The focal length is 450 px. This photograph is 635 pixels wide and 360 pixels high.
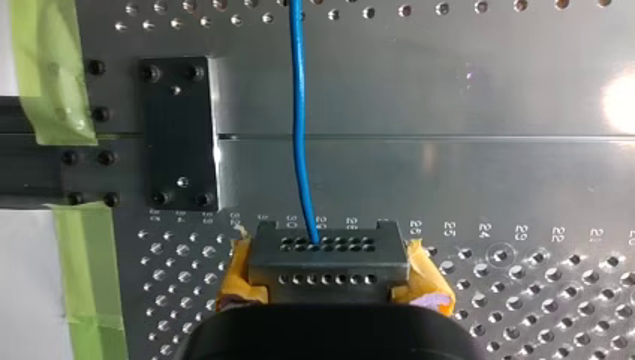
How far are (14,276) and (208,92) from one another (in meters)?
0.231

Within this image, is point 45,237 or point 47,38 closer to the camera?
point 47,38

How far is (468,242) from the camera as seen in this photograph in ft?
0.899

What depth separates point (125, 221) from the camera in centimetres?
32.4

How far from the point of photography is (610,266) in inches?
10.20

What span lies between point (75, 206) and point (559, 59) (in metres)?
0.327

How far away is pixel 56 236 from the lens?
1.120 ft

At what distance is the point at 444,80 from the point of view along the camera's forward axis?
25.6 cm

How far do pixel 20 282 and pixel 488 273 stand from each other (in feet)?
1.159

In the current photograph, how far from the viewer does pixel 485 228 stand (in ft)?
0.885

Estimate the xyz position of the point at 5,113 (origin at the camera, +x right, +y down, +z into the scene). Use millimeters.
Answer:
(-234, -59, 336)

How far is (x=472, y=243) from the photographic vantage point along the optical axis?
0.274 metres

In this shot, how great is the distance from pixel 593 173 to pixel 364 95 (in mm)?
134

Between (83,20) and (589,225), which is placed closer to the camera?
(589,225)

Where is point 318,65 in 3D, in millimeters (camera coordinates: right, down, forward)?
(-1, -76, 270)

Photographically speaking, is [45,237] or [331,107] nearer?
[331,107]

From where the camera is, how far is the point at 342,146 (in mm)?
278
